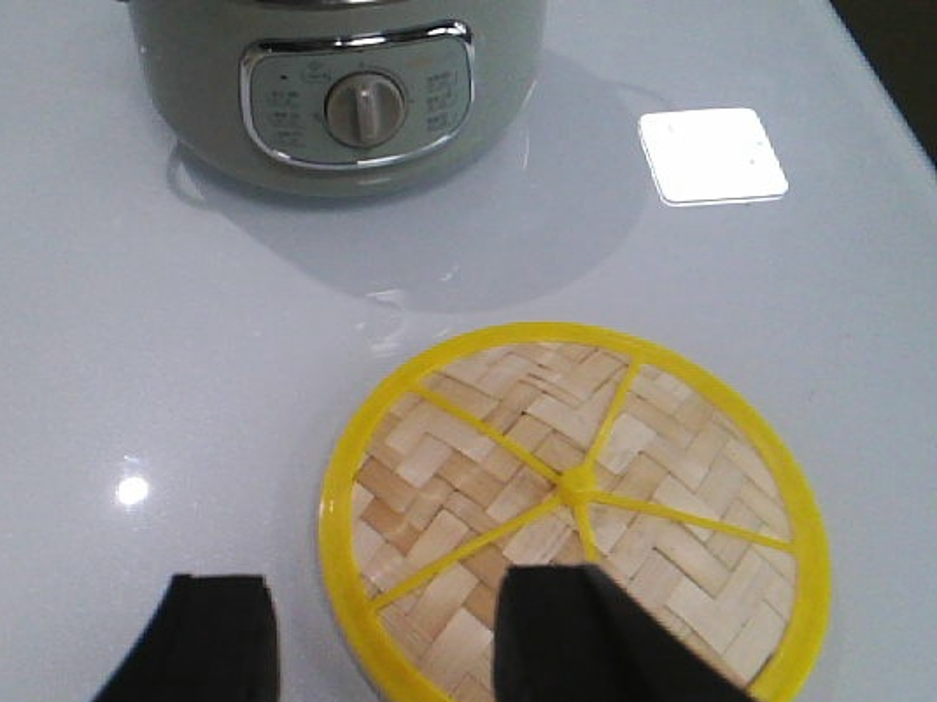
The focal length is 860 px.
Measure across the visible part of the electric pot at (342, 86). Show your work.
Real size ~ 21.5 cm
Opposite edges: (153, 98), (524, 98)
Apparent size = 524 - 153 = 371 px
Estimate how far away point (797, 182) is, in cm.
52.8
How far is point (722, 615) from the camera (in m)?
0.352
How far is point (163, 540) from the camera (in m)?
0.406
